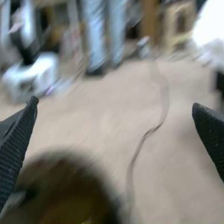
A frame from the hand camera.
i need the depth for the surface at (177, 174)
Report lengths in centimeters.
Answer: 84.0
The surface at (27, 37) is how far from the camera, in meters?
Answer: 1.602
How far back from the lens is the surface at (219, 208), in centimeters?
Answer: 68.2
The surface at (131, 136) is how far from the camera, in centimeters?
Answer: 111.5
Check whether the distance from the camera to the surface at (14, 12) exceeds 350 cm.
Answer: No.
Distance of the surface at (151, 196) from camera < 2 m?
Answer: Yes.
